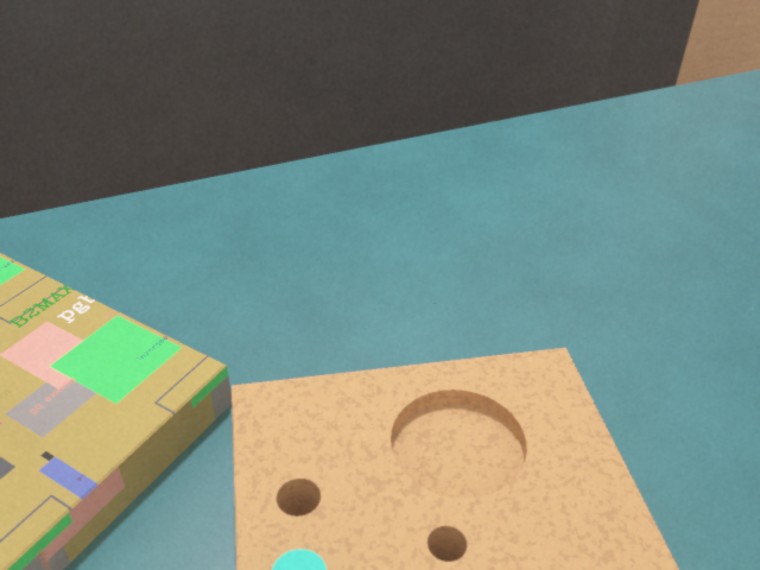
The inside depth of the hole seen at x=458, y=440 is 7 mm.
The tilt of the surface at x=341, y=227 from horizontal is 0°.
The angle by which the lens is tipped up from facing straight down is 50°.
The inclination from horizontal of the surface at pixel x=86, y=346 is 0°.
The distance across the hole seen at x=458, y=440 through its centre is 46 mm.
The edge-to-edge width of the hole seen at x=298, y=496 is 14 mm.
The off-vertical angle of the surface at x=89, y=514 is 0°.
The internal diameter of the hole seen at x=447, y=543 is 12 mm.
